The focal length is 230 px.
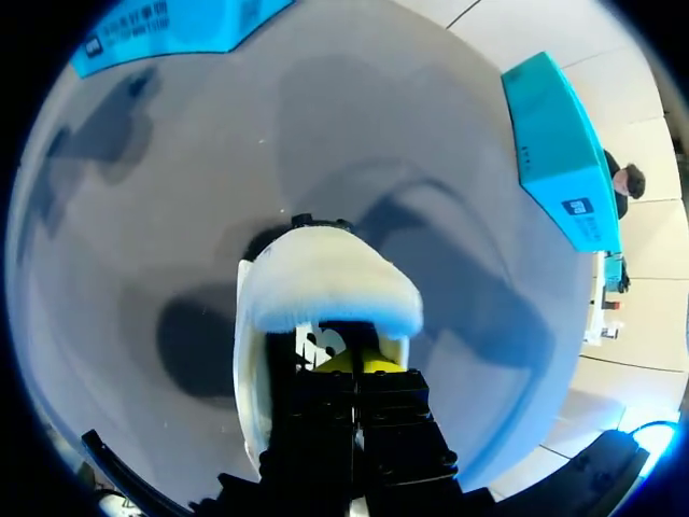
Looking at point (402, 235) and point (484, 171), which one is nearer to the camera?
point (402, 235)

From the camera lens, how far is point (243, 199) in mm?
142

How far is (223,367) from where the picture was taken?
0.442 feet

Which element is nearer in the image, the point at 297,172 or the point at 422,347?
the point at 297,172

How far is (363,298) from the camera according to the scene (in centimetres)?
5.0

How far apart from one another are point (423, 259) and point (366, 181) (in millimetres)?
82

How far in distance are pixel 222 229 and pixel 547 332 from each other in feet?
1.660

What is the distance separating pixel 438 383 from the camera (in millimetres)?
203

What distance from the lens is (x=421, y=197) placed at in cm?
19.4

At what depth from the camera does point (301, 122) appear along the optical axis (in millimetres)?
155

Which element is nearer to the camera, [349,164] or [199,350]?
[199,350]

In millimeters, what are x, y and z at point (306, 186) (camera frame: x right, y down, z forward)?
(-39, -58, 158)

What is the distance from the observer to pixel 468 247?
0.215m

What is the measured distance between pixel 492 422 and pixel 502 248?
0.280 metres

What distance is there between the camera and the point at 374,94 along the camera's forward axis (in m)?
0.179

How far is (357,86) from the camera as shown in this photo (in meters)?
0.173

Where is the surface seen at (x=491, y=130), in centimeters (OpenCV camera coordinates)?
(19.0, -19.3, 24.4)

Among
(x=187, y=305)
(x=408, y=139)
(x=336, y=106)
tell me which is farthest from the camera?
(x=408, y=139)

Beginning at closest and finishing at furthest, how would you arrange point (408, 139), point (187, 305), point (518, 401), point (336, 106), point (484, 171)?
point (187, 305) → point (336, 106) → point (408, 139) → point (484, 171) → point (518, 401)

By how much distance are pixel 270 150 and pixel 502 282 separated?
0.280m

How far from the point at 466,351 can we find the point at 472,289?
7.0cm

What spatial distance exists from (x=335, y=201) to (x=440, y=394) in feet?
0.722

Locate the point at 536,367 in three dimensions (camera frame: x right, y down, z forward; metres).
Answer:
(0.335, 0.194, 0.297)
